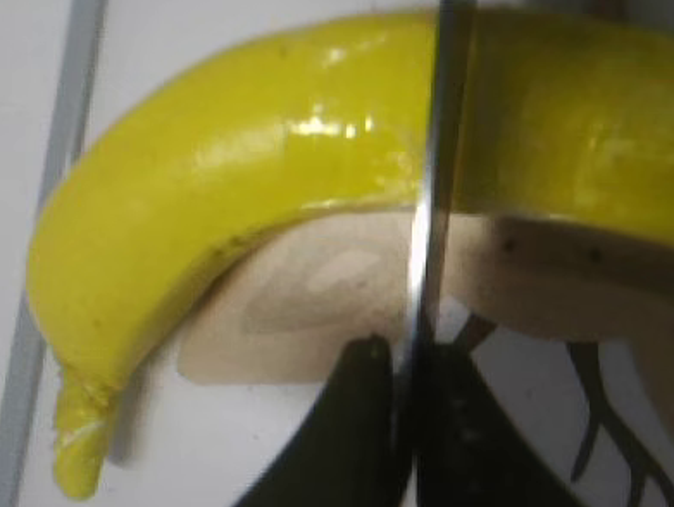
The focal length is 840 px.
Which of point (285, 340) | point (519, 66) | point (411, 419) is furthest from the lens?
point (285, 340)

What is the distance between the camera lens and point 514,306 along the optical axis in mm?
158

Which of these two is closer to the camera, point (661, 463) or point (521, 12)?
point (521, 12)

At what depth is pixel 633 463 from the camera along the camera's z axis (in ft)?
0.511

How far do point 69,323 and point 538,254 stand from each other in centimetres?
8.6

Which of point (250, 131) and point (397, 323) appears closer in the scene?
point (250, 131)

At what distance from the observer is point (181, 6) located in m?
0.171

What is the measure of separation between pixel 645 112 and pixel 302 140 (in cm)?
5.3

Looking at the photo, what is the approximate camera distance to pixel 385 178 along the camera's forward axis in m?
0.132

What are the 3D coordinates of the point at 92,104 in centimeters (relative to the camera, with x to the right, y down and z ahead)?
(-5.2, -3.2, 18.1)

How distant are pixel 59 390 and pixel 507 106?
0.352 feet

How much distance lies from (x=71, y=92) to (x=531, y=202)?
0.105 m

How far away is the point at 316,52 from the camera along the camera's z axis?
0.135 meters

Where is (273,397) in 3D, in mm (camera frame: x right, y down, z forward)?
(-13, 29, 174)

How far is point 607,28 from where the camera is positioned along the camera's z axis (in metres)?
0.131

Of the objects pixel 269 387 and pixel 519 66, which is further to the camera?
pixel 269 387

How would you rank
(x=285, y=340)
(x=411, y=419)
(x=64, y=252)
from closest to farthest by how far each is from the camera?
(x=411, y=419) < (x=64, y=252) < (x=285, y=340)

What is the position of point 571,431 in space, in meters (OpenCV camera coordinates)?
(0.043, 0.033, 0.158)

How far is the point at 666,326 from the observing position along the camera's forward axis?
0.496 feet

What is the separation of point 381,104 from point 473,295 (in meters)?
0.047

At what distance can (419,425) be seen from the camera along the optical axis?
98 mm

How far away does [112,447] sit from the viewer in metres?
0.185

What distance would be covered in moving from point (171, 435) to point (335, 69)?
88mm
